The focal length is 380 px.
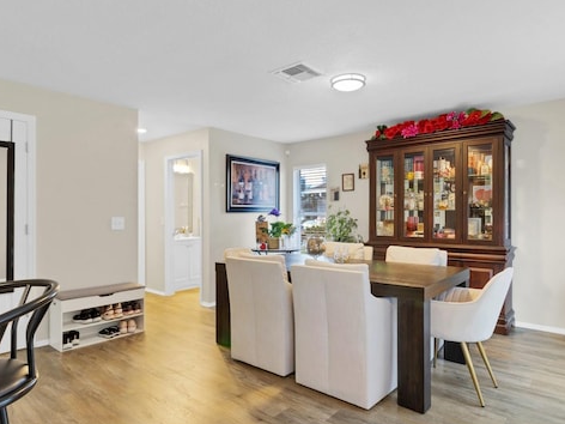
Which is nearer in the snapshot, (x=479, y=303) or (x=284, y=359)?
(x=479, y=303)

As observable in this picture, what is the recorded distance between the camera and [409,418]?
2.28 meters

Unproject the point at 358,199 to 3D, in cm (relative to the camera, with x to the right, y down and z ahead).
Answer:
(110, -18, 560)

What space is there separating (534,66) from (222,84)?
2575 mm

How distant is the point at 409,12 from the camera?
226 cm

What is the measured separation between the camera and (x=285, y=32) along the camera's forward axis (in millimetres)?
2492

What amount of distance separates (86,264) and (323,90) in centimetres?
291

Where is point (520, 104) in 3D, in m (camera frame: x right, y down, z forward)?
(2.54, -1.14, 4.13)

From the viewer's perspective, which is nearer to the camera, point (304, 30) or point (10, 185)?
point (304, 30)

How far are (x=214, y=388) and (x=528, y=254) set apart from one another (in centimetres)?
354

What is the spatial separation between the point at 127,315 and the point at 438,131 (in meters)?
3.88

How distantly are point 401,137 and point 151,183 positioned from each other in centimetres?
380

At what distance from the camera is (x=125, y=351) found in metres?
3.46

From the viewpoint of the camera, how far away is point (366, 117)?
476 cm

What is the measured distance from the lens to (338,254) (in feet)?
10.7

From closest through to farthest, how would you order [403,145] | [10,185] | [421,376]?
[421,376], [10,185], [403,145]

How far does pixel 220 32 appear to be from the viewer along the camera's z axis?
8.21 ft

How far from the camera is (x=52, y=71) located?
317 cm

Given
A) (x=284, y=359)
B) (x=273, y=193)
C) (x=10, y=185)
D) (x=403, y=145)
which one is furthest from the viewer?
(x=273, y=193)

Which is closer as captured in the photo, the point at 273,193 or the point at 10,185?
the point at 10,185

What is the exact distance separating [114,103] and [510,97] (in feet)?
13.3

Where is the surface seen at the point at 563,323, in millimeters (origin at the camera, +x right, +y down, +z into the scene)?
(2863, 1142, 3929)

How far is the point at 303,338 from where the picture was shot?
2629 mm
